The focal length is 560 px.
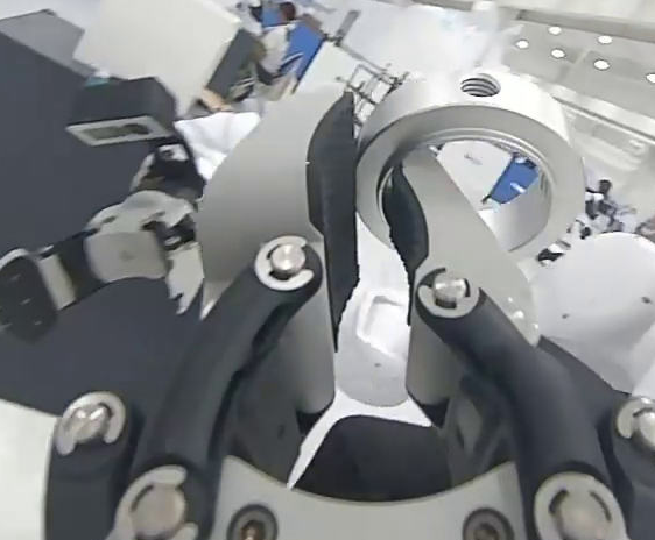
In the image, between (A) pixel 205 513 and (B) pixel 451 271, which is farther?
(B) pixel 451 271

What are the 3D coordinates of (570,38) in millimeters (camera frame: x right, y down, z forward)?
(3336, -3105, 6960)

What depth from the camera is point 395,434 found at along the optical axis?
137.7cm

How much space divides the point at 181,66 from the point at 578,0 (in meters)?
7.252

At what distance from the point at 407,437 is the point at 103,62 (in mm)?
1073

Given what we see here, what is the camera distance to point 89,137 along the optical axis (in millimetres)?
382

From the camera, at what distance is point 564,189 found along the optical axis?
0.393 ft

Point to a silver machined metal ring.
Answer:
(546, 178)

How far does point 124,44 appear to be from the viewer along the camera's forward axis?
111.8cm

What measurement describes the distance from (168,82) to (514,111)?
1.196 metres

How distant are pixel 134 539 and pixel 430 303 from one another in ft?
0.161

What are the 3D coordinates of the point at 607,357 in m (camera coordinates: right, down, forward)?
(0.239, 0.076, 0.481)

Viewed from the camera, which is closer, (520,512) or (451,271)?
(520,512)

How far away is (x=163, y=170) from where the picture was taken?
1.471ft

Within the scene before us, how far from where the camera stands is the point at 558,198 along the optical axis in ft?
0.400

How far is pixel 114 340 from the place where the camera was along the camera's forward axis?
53.89 inches

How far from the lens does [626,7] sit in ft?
20.694
